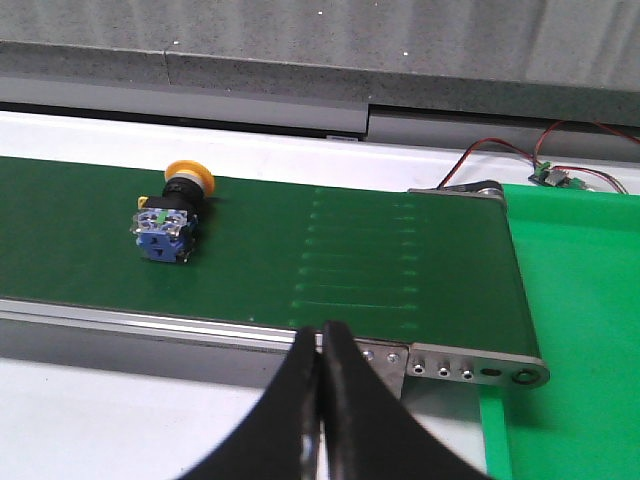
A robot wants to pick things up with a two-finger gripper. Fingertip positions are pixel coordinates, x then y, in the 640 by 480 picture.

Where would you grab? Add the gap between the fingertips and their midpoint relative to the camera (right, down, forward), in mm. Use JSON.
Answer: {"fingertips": [[131, 217], [219, 221]], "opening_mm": 62, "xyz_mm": [-105, -7, 346]}

